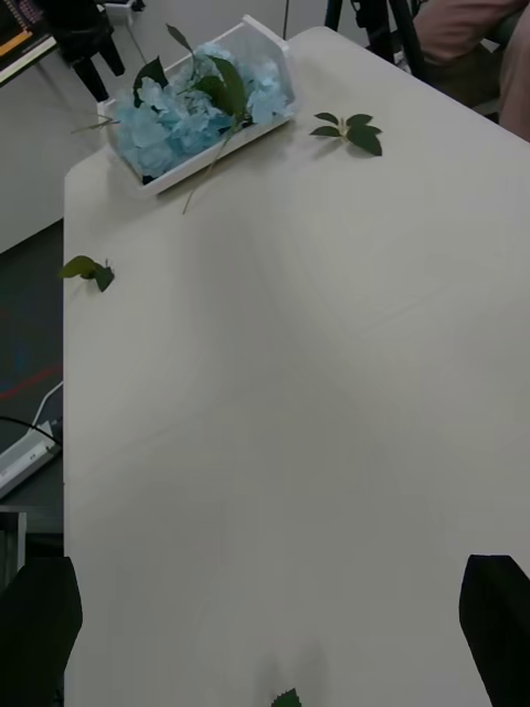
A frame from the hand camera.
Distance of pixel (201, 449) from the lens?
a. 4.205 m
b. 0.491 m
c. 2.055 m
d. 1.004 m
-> b
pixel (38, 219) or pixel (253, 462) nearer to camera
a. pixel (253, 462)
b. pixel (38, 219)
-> a
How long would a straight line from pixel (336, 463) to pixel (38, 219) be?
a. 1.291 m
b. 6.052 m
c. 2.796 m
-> c
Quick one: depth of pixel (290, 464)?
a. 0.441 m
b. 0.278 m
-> a
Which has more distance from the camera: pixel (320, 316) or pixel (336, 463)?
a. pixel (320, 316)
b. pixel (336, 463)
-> a
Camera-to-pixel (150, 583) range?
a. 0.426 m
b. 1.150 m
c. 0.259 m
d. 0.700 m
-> a
